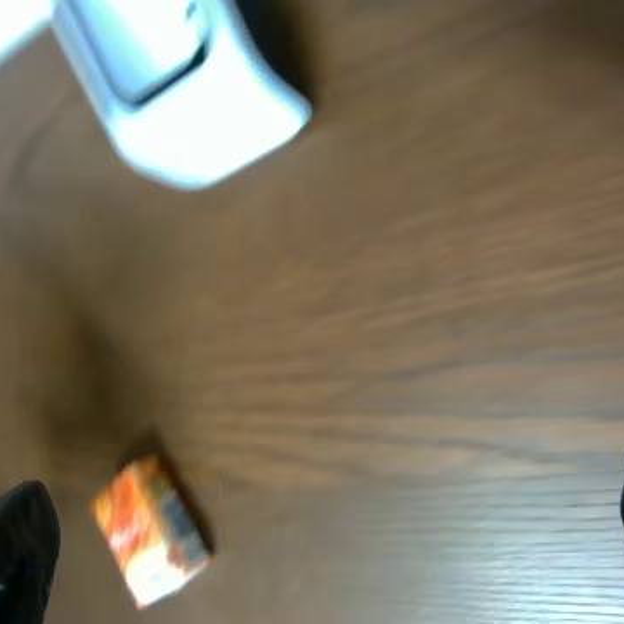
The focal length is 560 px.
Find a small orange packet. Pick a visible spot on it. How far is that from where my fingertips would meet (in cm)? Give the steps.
Where the fingertips would meet: at (321, 516), depth ≈ 9.5 cm
Small orange packet: at (141, 512), depth ≈ 33.7 cm
Ahead = object depth - fingertip depth = 33.7 - 9.5 = 24.2 cm
Right of the fingertips ≈ -10.9 cm
Down from the fingertips ≈ 8.7 cm
Straight-line distance = √(ahead² + right² + down²) = √(24.2² + (-10.9)² + 8.7²) = 27.9 cm
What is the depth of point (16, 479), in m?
0.455
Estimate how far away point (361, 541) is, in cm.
29.5
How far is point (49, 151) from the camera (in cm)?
41.8
